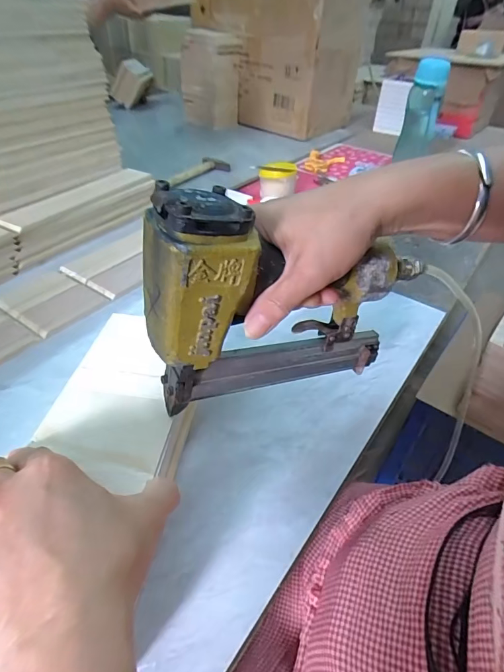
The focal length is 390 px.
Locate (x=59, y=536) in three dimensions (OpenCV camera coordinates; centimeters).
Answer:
(-9.0, 9.4, 18.2)

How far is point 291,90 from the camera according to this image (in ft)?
3.713

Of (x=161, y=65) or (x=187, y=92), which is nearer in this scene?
(x=187, y=92)

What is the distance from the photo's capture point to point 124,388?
1.090ft

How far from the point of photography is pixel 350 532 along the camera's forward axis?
15.16 inches

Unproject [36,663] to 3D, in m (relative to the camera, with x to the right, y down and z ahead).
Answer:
(-0.080, 0.122, 0.145)

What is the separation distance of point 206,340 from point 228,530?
163 millimetres

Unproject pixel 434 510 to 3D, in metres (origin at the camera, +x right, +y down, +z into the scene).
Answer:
(0.152, 0.146, 0.325)

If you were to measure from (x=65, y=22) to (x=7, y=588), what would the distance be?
66.9cm

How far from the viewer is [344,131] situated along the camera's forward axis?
124.7 centimetres

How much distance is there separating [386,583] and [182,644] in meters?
0.150

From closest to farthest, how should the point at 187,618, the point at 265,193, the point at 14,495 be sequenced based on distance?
the point at 14,495 → the point at 187,618 → the point at 265,193

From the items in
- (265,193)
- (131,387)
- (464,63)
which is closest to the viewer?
(131,387)

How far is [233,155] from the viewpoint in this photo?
3.553 ft

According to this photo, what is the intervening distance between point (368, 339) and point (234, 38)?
1097 millimetres

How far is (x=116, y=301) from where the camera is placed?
523mm

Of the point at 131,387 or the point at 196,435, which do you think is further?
the point at 196,435

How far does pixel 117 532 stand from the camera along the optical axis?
194mm

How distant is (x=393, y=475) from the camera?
1.002m

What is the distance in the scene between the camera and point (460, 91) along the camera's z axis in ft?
3.784

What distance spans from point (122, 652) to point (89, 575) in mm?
33

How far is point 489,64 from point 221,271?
1427 millimetres

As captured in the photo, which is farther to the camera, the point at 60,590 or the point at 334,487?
the point at 334,487
